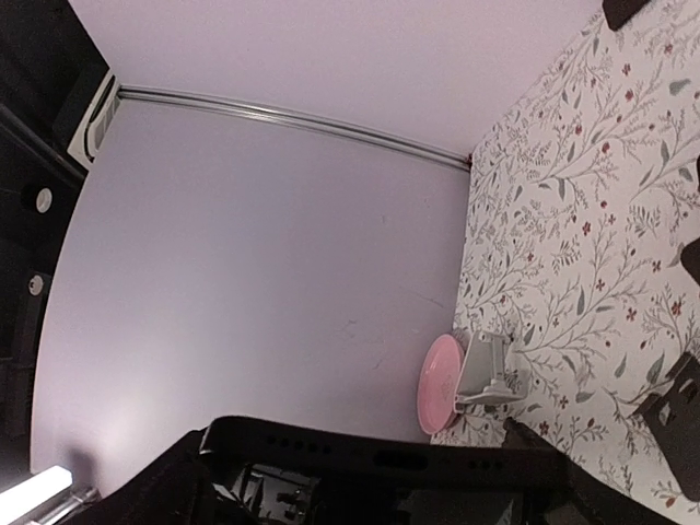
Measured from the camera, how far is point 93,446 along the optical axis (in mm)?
642

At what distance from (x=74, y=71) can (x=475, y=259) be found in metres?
2.76

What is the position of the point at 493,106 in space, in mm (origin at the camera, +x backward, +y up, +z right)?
(-682, 314, 291)

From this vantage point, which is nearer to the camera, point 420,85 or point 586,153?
point 586,153

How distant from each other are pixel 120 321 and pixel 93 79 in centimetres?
217.0

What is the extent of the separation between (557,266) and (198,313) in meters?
0.68

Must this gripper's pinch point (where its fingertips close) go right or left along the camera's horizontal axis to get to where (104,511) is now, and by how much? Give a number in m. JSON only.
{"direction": "left", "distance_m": 0.050}

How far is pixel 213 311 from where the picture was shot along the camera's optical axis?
0.76 metres

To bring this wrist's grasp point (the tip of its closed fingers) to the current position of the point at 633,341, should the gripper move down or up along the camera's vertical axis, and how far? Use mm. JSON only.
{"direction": "down", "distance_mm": 27}

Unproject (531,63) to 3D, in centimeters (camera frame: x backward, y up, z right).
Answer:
(-54.0, 34.4, 31.4)

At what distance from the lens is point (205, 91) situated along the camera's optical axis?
2.682 feet

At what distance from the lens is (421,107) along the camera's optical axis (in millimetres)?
753

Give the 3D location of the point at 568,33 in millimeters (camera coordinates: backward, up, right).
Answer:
(-446, 359, 343)

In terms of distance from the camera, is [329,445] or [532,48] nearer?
[329,445]

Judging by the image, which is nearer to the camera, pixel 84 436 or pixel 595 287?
pixel 595 287

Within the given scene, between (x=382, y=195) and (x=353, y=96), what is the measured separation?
0.24m

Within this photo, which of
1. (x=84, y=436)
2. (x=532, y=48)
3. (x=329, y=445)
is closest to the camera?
(x=329, y=445)

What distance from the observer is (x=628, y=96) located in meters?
0.33

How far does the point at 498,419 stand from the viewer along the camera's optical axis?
0.49 metres

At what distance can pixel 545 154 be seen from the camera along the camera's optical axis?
1.693 feet

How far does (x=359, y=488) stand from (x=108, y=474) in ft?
3.02

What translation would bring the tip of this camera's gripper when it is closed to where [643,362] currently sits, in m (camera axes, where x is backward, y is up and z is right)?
(-0.170, -0.043, 0.270)

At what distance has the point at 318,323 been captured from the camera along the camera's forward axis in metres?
0.79

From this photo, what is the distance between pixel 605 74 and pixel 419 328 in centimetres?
62.5

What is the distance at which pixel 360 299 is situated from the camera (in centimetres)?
81.1

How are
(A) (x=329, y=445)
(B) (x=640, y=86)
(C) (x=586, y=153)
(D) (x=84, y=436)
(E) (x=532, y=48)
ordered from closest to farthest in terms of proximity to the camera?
(A) (x=329, y=445) < (B) (x=640, y=86) < (C) (x=586, y=153) < (E) (x=532, y=48) < (D) (x=84, y=436)

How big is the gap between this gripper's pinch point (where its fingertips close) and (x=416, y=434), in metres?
0.76
